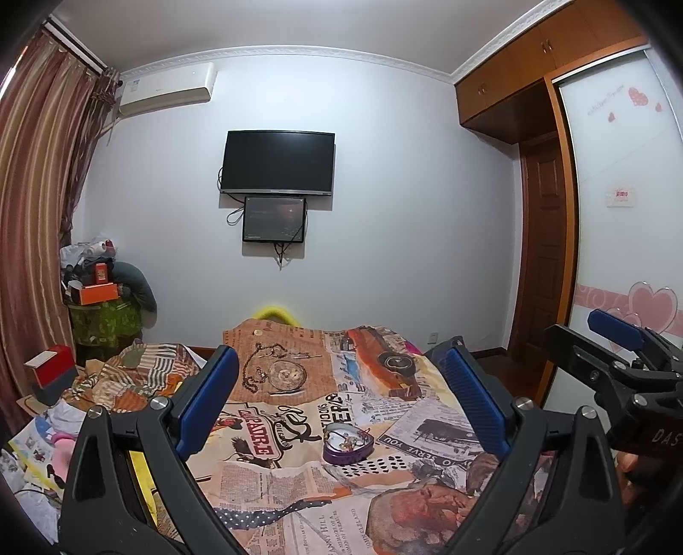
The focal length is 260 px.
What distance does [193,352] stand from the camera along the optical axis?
1.04 metres

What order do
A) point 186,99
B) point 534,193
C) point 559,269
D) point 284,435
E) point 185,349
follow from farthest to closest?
point 534,193
point 559,269
point 186,99
point 185,349
point 284,435

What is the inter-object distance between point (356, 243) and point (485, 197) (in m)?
1.21

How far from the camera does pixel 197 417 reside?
0.07 metres

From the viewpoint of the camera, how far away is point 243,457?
365 mm

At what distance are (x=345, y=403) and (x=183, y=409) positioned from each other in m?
0.65

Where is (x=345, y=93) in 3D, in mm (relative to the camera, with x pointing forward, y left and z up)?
(1607, -19, 1345)

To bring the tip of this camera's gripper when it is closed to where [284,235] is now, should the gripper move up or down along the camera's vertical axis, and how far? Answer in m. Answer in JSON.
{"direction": "up", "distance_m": 0.284}

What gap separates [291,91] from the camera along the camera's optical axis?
1.54 metres

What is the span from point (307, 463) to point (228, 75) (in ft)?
7.45

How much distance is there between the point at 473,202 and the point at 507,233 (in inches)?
18.74

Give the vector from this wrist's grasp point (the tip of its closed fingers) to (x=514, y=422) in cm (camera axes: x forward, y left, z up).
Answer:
(-6.5, -5.9, -1.5)

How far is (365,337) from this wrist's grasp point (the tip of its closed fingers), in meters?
1.01

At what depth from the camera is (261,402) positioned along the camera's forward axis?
67.0cm

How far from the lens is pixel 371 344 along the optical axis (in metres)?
1.07

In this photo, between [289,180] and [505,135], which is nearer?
[289,180]

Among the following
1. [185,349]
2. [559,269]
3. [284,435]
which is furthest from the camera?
[559,269]

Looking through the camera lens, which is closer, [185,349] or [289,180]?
[185,349]

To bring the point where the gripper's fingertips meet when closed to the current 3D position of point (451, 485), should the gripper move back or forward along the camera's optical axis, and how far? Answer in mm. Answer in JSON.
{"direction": "forward", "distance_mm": 163}

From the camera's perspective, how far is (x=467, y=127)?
1.79m

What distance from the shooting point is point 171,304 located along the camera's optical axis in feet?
5.14

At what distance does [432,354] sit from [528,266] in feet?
3.82

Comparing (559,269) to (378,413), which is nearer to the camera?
(378,413)

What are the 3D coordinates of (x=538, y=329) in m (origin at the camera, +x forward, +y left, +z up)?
(1.708, -1.629, -0.453)

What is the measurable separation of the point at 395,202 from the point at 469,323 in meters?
1.20

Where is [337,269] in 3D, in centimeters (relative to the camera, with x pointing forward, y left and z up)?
(176.3, 3.4, 4.2)

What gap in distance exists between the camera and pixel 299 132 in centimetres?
152.8
